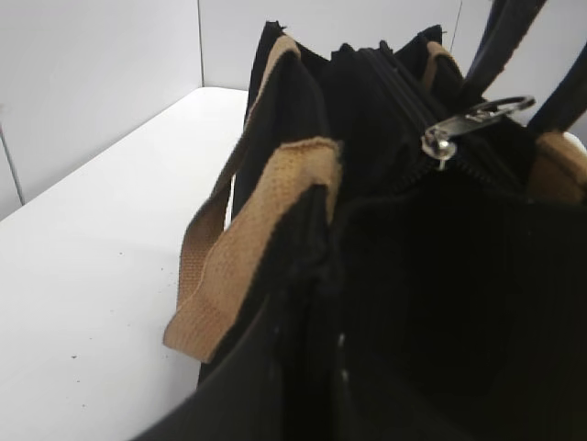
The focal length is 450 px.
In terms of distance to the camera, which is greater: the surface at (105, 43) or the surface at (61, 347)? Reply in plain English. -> The surface at (105, 43) is further away.
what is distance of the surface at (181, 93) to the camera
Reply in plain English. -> Close to 71.7 cm.
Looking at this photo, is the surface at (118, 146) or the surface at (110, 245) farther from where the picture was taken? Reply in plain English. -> The surface at (118, 146) is further away.
